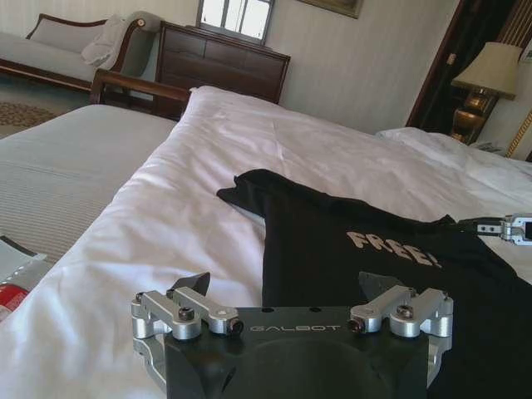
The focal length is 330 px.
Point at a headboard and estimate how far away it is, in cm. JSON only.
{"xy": [198, 57], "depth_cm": 290.9}
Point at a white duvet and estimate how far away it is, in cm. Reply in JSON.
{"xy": [165, 229], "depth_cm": 43.3}
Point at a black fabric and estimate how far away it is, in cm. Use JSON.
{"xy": [317, 230], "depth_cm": 51.2}
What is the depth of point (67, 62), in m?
2.665
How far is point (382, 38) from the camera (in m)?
3.386
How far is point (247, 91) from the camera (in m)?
3.077
